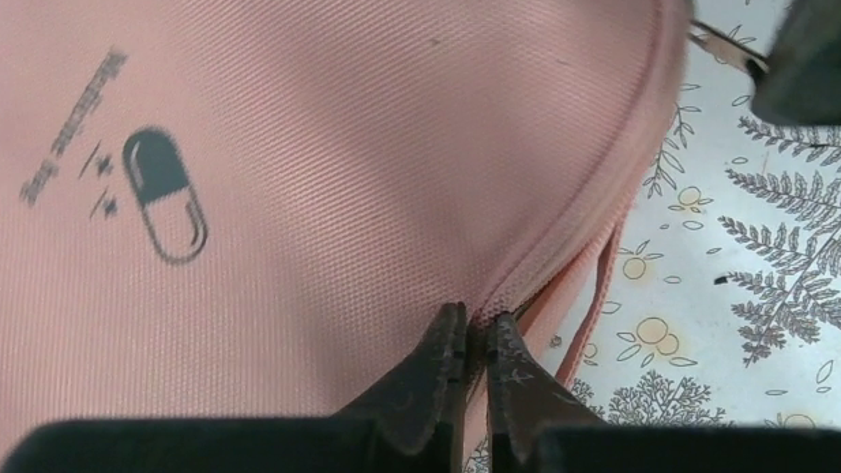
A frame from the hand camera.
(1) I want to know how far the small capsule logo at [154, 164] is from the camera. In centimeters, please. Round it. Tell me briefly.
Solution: The camera sees the small capsule logo at [154, 164] at a depth of 16 cm.
